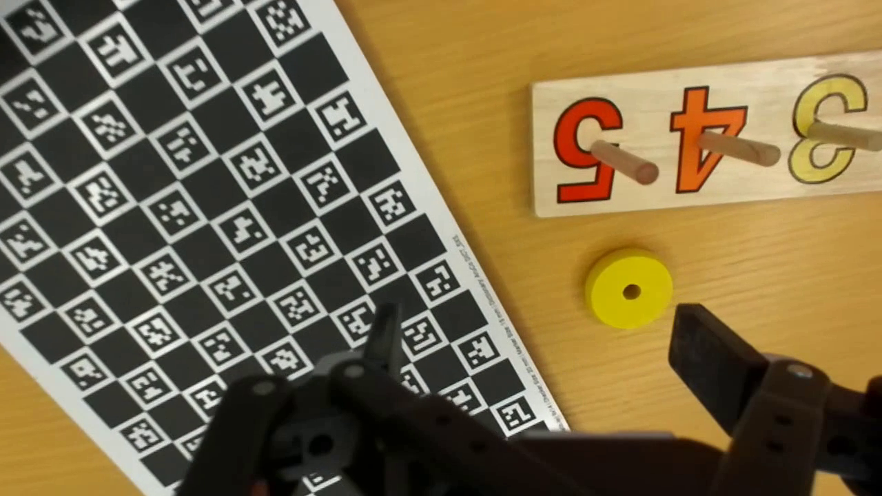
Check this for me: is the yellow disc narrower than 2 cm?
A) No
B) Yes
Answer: A
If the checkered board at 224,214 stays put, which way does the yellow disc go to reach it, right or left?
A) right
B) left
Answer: B
